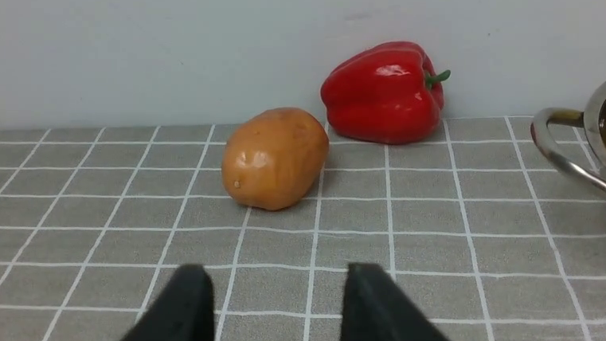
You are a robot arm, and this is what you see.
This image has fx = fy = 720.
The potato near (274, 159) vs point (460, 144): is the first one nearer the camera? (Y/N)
Y
